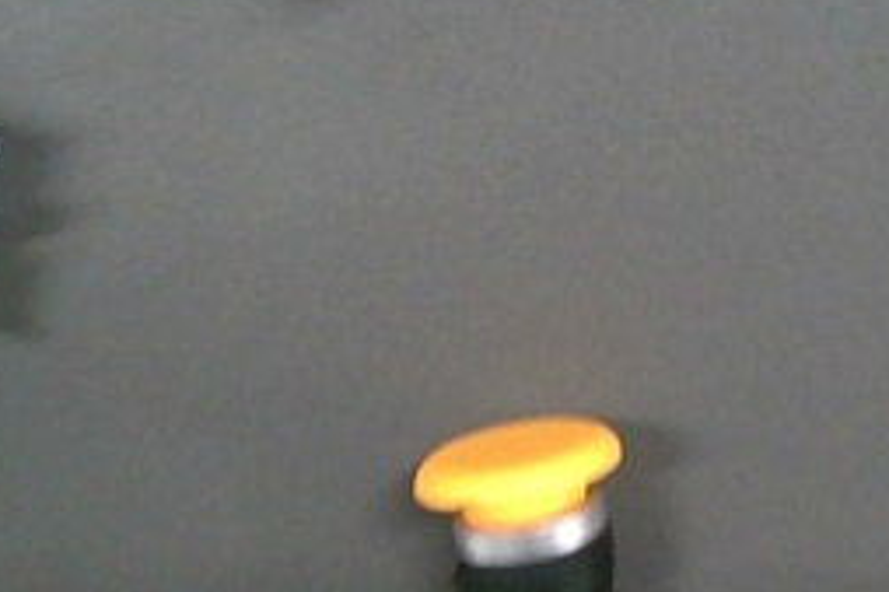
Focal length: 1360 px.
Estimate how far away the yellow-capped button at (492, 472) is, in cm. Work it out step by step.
Real size ≈ 3.7 cm
Opposite edges: (418, 472), (614, 472)
Size in pixels = 614 - 418 = 196 px
Distance from the camera = focal length * real size / size in pixels = 1360 * 3.7 / 196 = 25.7 cm
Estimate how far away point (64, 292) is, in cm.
27.0
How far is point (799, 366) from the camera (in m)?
0.272
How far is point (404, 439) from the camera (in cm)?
27.6
